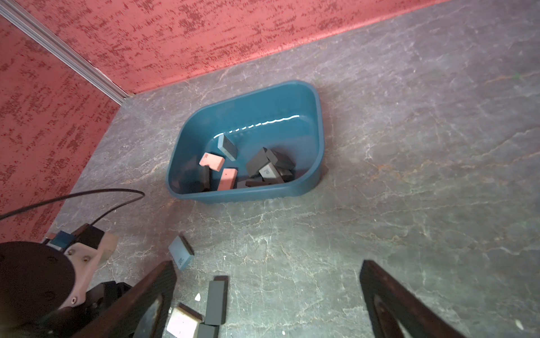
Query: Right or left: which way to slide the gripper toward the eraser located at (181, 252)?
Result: Should be left.
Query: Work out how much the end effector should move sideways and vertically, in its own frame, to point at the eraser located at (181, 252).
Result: You'd move 0.134 m left and 0.156 m down.
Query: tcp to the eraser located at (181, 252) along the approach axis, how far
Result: 0.143 m or so.
